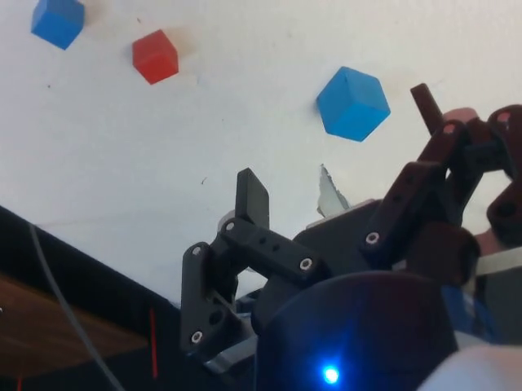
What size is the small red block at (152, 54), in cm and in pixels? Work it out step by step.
Physical size ≈ 3.9 cm
Endpoints: (144, 36), (164, 78)
Size in the image = sqrt((164 - 144)^2 + (78 - 36)^2) = 47 px
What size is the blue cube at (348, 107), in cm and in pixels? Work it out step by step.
Physical size ≈ 7.7 cm
Endpoints: (326, 130), (377, 79)
Size in the image = sqrt((377 - 326)^2 + (130 - 79)^2) = 72 px
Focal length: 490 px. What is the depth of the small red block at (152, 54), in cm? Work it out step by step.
Depth = focal length * physical size / size in the image = 490 * 3.9 / 47 = 40.7 cm
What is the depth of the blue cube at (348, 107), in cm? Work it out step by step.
Depth = focal length * physical size / size in the image = 490 * 7.7 / 72 = 52.4 cm
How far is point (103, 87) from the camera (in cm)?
48.2
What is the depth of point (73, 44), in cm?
43.7
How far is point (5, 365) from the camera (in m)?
1.226
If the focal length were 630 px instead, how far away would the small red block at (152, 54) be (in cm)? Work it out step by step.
Depth = focal length * physical size / size in the image = 630 * 3.9 / 47 = 52.3 cm
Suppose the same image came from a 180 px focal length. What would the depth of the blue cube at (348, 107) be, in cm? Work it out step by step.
Depth = focal length * physical size / size in the image = 180 * 7.7 / 72 = 19.2 cm
